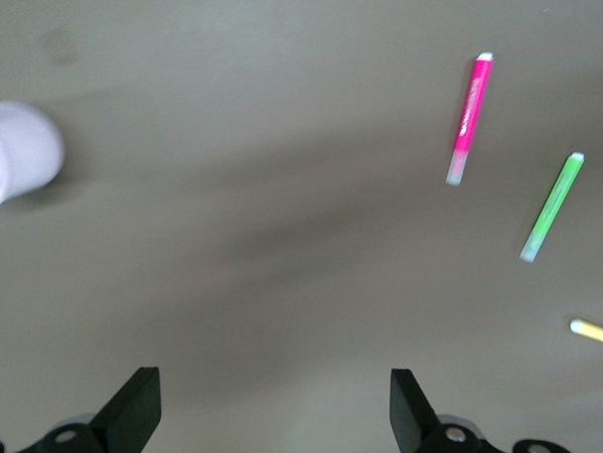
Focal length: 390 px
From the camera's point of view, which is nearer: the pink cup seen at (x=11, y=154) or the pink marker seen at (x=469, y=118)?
It's the pink cup.

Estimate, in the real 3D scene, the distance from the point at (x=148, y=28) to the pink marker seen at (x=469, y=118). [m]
Just about 0.324 meters.

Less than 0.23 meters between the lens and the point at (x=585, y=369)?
No.

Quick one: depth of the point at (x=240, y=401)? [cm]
51.9 centimeters.

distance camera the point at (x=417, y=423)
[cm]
Close to 11.4 centimeters.

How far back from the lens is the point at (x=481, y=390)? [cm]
Roughly 55.7 centimeters.

